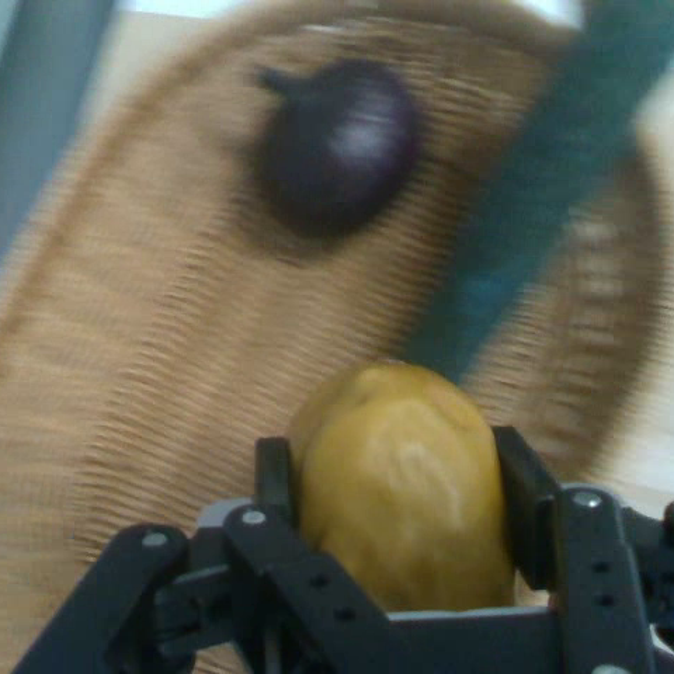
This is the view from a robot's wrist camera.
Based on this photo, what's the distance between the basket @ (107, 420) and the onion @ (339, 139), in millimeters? Looks like 174 millimeters.
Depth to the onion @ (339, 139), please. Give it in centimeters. Around 35.5 centimeters.
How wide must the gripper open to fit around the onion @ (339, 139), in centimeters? About 6.9 centimeters, judging by the image.
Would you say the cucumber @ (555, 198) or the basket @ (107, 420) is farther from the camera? The basket is the more distant one.
